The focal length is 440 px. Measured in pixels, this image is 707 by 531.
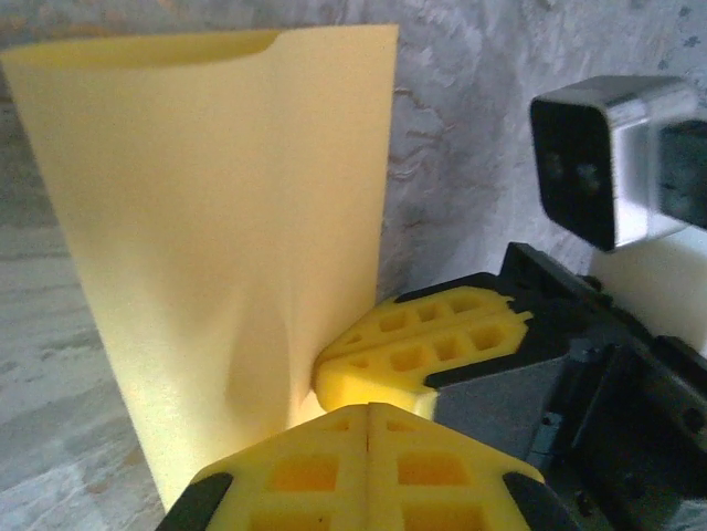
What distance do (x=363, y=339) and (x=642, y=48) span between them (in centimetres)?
36.3

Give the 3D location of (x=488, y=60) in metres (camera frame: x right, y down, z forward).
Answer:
(0.045, -0.071, 0.148)

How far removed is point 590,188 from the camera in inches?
4.69

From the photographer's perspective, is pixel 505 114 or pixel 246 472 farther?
pixel 505 114

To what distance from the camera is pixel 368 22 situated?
96mm

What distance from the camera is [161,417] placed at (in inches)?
3.57

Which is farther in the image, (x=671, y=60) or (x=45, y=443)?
(x=671, y=60)

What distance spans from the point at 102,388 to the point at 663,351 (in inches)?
5.43

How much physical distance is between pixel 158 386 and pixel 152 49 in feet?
0.202

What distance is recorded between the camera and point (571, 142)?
0.395ft

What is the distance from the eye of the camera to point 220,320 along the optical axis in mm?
90

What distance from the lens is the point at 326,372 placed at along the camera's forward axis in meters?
0.128

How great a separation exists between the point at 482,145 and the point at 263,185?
4.45 inches

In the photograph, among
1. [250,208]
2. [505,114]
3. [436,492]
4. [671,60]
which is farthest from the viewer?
[671,60]

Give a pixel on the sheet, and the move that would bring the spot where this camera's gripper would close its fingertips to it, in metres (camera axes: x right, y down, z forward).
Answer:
(221,221), offset (-0.027, -0.043, -0.013)

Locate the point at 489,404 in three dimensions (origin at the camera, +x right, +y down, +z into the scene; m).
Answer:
(0.034, 0.036, 0.113)

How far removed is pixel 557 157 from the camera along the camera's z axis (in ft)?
0.425

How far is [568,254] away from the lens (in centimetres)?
44.5
